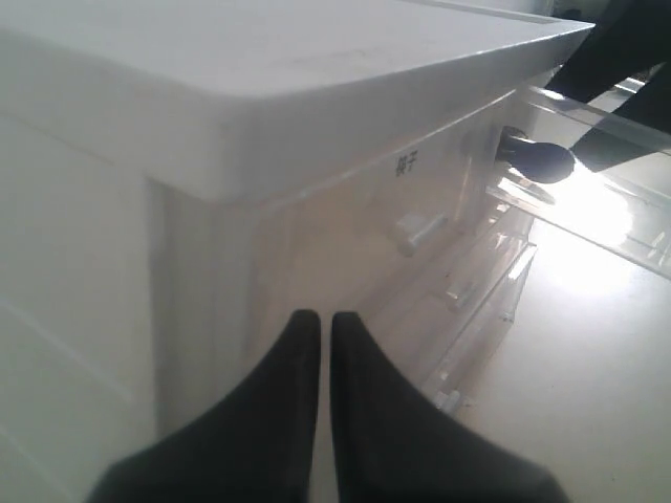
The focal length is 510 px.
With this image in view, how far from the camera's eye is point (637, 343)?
1.486ft

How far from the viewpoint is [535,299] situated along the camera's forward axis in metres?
0.500

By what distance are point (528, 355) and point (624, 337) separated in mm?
101

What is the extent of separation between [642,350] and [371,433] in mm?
464

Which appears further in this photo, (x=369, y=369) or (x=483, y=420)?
(x=483, y=420)

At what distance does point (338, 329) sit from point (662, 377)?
41.8 cm

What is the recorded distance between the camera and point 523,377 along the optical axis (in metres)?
0.402

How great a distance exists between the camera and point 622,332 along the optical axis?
0.465 meters

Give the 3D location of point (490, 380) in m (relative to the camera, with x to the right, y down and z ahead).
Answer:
(0.119, 0.117, 0.396)

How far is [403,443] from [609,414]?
382 millimetres

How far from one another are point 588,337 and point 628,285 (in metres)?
0.123

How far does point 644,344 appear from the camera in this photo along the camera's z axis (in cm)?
45.2

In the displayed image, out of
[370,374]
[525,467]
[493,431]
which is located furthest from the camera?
[493,431]

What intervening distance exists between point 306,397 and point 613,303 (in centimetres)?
51.2

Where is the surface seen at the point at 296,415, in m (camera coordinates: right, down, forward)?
(-0.005, 0.026, 0.071)

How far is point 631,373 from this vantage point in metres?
0.418

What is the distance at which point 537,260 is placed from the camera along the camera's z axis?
0.570 meters

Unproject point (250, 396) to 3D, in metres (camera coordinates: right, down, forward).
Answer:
(-0.012, 0.025, 0.077)

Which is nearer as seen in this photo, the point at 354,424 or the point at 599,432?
the point at 354,424

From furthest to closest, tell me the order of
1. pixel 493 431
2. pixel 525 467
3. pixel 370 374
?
pixel 493 431 > pixel 370 374 > pixel 525 467

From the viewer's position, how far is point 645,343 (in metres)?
0.454

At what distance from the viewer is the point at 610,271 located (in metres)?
0.559

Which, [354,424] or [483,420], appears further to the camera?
[483,420]
